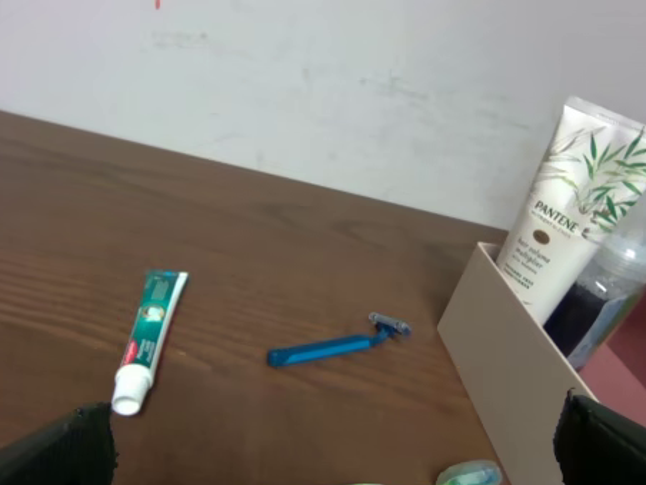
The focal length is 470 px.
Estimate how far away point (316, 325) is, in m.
0.382
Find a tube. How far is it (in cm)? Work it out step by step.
Location: (606, 158)
Edges: (504, 276), (628, 119)
Size in pixels = √((628 − 504)² + (276 − 119)²) = 200 px
True size ≈ 12.5 cm
Distance = focal length × true size ÷ size in pixels = 470 × 12.5 ÷ 200 = 29.4 cm
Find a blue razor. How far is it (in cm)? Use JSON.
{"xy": [286, 356], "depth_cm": 33.2}
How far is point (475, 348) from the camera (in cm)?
35.1
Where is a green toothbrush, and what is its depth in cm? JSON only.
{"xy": [470, 479], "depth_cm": 27.0}
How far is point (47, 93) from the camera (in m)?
0.563
